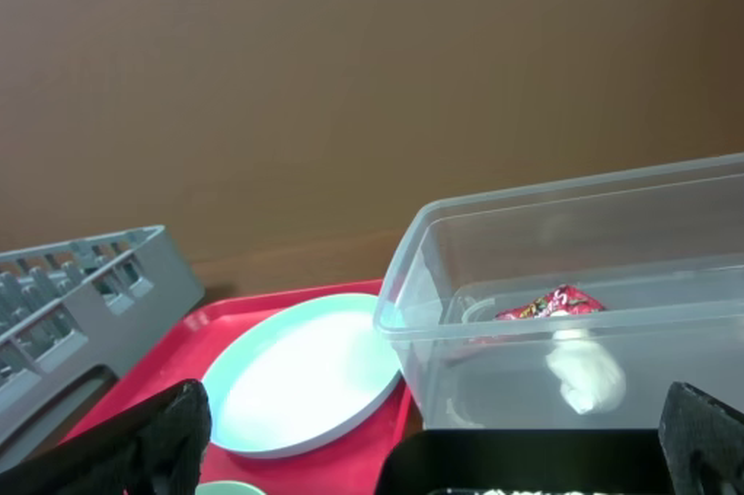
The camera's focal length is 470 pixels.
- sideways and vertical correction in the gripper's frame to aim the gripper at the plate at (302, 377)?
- 4.5 inches to the left, then 8.1 inches down
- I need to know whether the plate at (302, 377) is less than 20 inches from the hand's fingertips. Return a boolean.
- true
